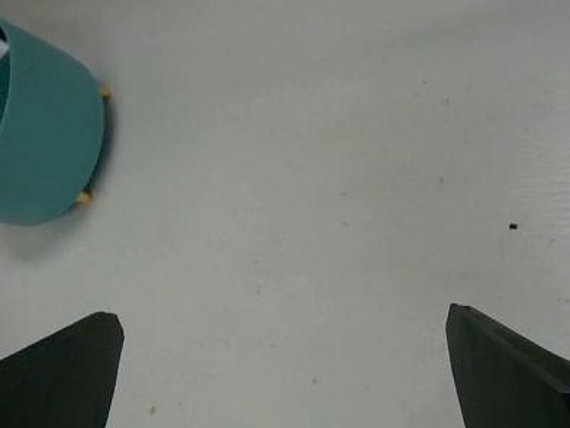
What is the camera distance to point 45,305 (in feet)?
1.554

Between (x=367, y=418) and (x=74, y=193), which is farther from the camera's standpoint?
(x=74, y=193)

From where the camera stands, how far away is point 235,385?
1.146ft

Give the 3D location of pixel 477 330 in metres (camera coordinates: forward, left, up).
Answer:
(0.125, -0.043, -0.026)

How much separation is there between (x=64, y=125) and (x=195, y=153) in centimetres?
9.6

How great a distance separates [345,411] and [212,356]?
10.0cm

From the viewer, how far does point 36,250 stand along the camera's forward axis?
1.627ft

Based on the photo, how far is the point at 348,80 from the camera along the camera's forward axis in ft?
1.150

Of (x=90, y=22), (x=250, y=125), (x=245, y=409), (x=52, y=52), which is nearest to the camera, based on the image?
(x=245, y=409)

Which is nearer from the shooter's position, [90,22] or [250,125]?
[250,125]

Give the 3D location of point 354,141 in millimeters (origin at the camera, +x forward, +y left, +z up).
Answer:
(339, -41, 42)

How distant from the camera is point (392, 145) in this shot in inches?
12.77

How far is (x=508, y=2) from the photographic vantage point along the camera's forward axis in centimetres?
30.4

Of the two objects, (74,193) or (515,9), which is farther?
(74,193)

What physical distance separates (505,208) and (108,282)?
11.52 inches

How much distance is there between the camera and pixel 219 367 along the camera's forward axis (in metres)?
0.359

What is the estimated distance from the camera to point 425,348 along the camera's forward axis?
0.945 ft

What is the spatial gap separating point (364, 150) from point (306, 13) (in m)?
0.109

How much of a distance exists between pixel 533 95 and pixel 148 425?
1.025 ft

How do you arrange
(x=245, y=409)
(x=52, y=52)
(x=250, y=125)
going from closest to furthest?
1. (x=245, y=409)
2. (x=250, y=125)
3. (x=52, y=52)

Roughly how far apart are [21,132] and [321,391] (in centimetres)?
26.0

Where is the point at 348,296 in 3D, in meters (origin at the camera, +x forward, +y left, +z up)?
(0.319, -0.036, -0.046)

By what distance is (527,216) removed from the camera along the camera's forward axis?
0.899 feet
